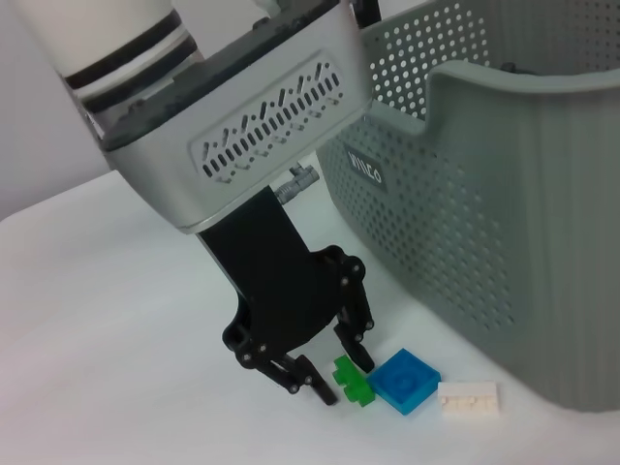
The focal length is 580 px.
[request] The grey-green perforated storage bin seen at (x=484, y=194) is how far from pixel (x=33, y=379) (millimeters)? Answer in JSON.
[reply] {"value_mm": 386}
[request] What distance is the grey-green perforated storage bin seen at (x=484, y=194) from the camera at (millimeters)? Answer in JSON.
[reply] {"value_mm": 257}
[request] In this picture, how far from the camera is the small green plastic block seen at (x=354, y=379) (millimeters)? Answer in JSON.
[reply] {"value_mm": 354}
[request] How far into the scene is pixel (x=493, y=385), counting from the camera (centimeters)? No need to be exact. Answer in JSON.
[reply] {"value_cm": 32}
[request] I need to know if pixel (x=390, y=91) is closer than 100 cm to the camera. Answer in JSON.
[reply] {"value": true}
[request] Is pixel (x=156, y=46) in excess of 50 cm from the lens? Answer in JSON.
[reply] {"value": false}
